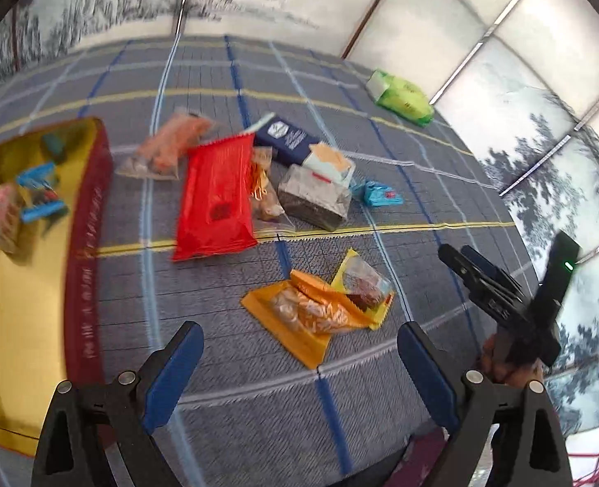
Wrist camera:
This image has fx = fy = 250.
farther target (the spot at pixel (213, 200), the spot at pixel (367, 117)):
The spot at pixel (367, 117).
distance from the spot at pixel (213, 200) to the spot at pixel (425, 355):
16.2 centimetres.
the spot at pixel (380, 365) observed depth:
18.2 centimetres.
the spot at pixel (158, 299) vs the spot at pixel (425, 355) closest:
The spot at pixel (425, 355).
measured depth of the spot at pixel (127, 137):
19.8 centimetres.
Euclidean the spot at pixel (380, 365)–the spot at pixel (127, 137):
31.8 centimetres.
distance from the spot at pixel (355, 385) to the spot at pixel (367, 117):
38.8 centimetres.
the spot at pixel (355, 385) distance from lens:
16.7 centimetres.
